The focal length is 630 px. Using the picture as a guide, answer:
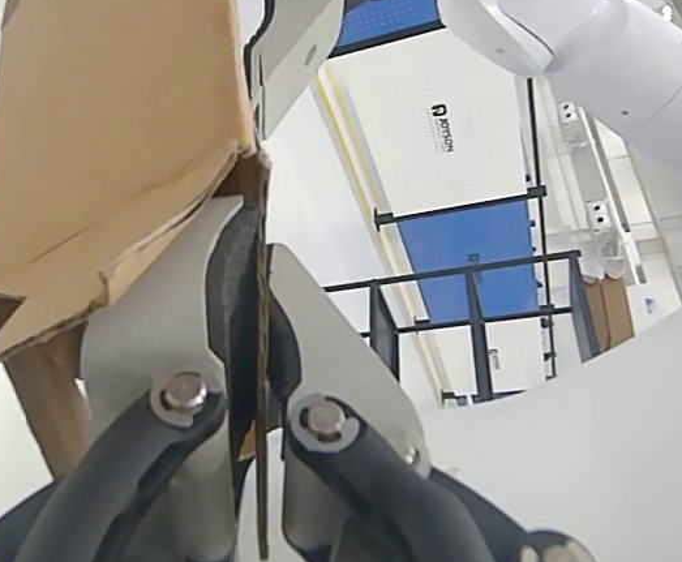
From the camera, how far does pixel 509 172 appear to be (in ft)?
12.723

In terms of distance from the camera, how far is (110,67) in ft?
0.386

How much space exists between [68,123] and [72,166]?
0.039 feet

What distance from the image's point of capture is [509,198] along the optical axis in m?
3.867

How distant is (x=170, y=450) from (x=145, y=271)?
3.1 centimetres

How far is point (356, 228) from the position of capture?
3.881 m

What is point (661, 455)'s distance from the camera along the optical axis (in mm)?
419

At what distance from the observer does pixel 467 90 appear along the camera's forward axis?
11.800 ft

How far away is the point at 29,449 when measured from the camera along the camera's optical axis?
326 millimetres

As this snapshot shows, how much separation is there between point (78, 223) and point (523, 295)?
3635 mm

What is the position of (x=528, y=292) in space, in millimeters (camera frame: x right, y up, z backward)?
(1023, -62, -3579)

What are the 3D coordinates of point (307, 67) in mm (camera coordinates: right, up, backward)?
(-8, 54, -155)

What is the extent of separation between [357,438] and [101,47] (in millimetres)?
93

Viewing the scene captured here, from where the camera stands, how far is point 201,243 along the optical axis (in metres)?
0.103

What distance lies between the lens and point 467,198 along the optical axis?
4.012 meters

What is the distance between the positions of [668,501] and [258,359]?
0.384 metres

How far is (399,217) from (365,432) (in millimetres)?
3957

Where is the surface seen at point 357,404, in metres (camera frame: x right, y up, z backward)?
(0.002, -0.018, -0.093)
